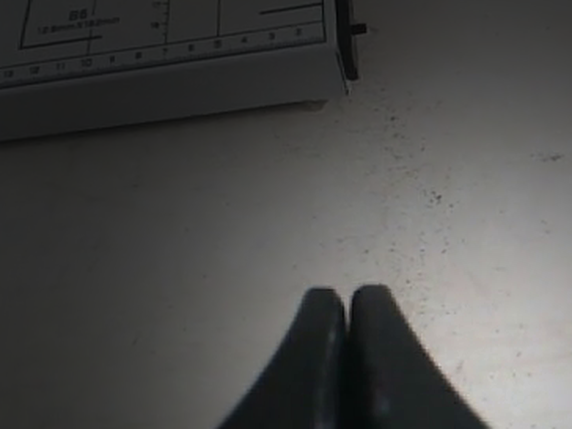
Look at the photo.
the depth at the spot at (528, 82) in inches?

11.4

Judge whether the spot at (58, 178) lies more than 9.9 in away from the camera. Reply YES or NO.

YES

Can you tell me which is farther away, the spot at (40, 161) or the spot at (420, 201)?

spot at (40, 161)

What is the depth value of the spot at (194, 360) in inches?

10.8

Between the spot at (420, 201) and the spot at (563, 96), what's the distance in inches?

2.7

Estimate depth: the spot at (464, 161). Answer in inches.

11.1

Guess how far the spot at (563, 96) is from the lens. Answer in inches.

11.2

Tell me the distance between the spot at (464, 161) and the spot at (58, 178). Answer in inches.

6.4

